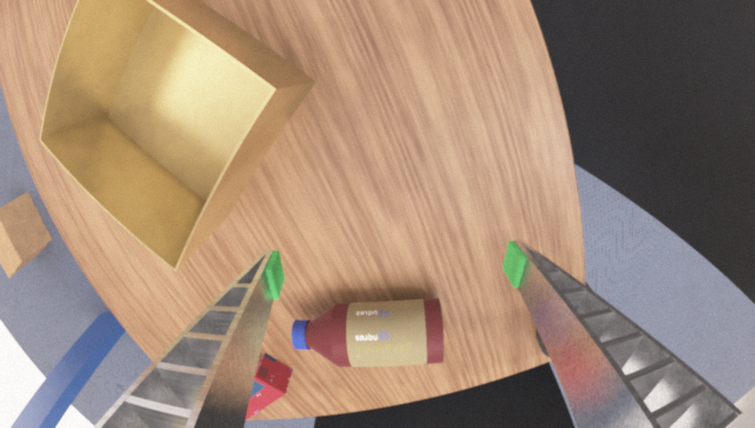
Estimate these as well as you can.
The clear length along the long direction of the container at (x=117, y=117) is 17.2 cm.
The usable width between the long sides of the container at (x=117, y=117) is 14.7 cm.
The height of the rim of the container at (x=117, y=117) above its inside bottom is 9.0 cm.
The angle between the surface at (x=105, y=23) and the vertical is 0 degrees.
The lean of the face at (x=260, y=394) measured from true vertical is 90 degrees.
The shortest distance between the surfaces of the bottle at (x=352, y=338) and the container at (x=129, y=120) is 11.5 cm.
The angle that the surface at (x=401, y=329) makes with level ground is 51 degrees.
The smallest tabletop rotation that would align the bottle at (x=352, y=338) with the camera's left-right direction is 6 degrees.
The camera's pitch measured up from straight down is 25 degrees.
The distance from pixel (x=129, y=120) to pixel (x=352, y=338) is 29.7 cm.
